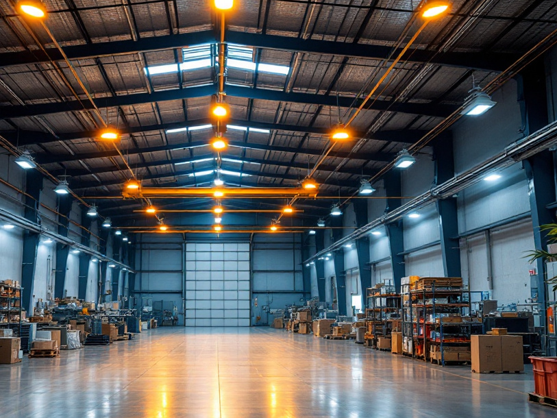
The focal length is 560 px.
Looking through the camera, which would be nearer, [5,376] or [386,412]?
[386,412]

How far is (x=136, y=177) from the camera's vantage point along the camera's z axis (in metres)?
31.2

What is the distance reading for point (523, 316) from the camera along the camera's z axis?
16.8m

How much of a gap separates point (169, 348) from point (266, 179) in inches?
653

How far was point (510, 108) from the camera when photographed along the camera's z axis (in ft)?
58.8

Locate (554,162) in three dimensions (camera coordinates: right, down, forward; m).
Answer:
(7.35, -1.24, 16.02)

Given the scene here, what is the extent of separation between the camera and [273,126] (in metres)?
23.7

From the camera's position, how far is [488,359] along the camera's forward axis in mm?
14679

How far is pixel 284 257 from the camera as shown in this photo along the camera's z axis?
46.7 metres

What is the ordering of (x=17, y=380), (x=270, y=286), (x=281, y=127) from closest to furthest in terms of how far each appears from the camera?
(x=17, y=380) < (x=281, y=127) < (x=270, y=286)

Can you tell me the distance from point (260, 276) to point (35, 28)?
34.5 m

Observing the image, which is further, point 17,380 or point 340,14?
point 340,14

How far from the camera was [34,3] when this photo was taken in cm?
928

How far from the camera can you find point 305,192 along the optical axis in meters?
25.4

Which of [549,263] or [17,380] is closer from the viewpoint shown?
[17,380]

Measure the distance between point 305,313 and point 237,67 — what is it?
21.4 metres

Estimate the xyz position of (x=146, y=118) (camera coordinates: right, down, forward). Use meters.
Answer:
(-5.39, -3.70, 22.56)

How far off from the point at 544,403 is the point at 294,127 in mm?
15563

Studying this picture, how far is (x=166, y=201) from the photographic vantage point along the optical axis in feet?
137

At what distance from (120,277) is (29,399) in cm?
3417

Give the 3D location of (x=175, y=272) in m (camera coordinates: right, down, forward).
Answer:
(-8.48, 5.19, 45.44)

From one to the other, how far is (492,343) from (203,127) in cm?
1606

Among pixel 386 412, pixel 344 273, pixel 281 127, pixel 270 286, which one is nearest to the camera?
pixel 386 412
